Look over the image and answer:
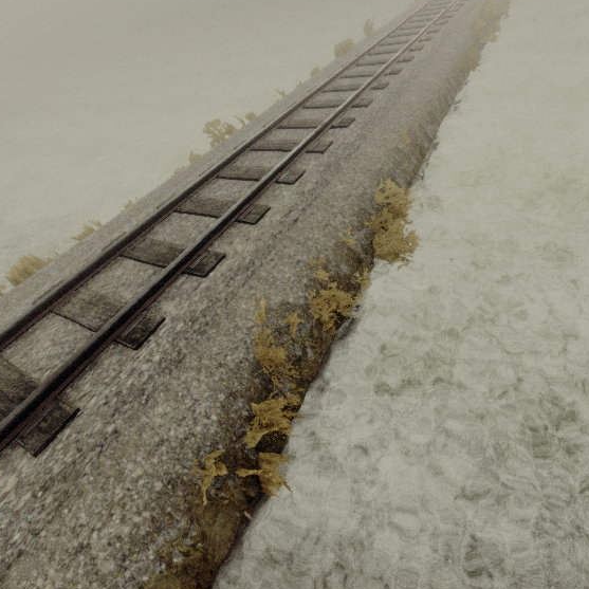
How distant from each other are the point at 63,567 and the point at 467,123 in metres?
12.5

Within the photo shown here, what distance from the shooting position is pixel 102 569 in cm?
289

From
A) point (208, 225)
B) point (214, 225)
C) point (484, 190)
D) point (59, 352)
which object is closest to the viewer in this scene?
point (59, 352)

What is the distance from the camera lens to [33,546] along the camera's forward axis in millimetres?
3084

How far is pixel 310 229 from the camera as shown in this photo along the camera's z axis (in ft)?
18.9

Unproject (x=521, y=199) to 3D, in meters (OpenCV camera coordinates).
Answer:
(4.69, -1.97, 6.92)

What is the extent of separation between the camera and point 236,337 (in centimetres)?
435

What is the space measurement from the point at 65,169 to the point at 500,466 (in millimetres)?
16207

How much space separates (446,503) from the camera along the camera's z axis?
3381 mm

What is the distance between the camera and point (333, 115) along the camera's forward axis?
27.6 feet

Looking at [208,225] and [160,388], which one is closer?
[160,388]

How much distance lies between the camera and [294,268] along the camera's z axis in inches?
201

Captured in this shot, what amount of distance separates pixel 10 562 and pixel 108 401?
147cm

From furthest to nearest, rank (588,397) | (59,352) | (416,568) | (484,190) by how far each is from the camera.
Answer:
(484,190) > (59,352) > (588,397) > (416,568)

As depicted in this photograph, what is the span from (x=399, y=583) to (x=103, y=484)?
2897 mm

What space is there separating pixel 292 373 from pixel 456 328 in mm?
2589

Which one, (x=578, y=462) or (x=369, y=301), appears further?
(x=369, y=301)

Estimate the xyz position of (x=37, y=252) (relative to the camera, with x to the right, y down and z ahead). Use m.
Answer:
(-6.55, -1.09, 8.65)

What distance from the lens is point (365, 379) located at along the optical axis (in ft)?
14.9

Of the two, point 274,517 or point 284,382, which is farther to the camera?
point 284,382

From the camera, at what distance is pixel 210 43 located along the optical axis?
1290 inches

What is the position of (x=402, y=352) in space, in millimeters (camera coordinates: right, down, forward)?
(1511, 809, 4735)

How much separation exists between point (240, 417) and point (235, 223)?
3515 mm
